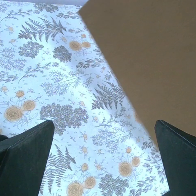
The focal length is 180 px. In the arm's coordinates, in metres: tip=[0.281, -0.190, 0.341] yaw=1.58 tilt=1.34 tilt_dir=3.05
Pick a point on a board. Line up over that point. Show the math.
Board: at (195, 69)
Where the gripper would land: (52, 161)
Gap right in the picture: about 0.189 m
Gap up in the picture: about 0.136 m
Picture right, in the arm's axes = (cos(yaw), sin(yaw)) = (cos(1.58), sin(1.58)) = (-0.009, 1.000)
Picture up, in the arm's axes = (-sin(yaw), cos(yaw)) = (-1.000, -0.009)
Move = gap right * picture right + gap up * picture up = 0.189 * (-0.009, 1.000) + 0.136 * (-1.000, -0.009) = (-0.138, 0.188) m
Target = tip + move = (0.281, -0.190) + (-0.138, 0.188) = (0.143, -0.002) m
Length of the move = sqrt((-0.138)^2 + 0.188^2) = 0.233 m
Lined up to begin with (within 0.02 m)? 0.233 >= 0.02, so no
